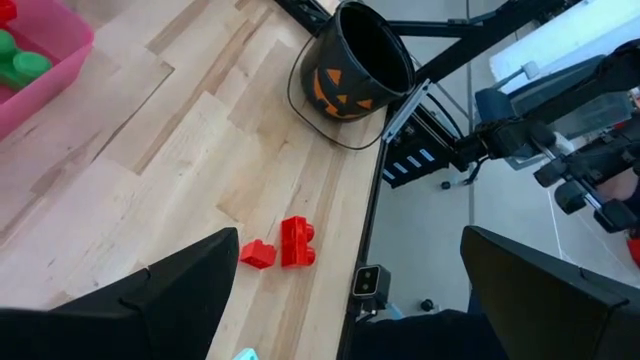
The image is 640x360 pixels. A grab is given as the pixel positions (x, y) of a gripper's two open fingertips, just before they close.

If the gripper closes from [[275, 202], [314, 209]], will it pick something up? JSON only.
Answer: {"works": false, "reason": "misses"}

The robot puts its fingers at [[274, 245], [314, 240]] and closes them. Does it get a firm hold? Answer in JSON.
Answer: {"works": true}

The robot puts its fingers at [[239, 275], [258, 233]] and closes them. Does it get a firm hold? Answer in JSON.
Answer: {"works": true}

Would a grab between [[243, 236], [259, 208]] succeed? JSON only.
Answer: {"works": false, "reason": "finger_hits_object"}

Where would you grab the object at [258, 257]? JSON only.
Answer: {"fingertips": [[244, 238], [264, 274]]}

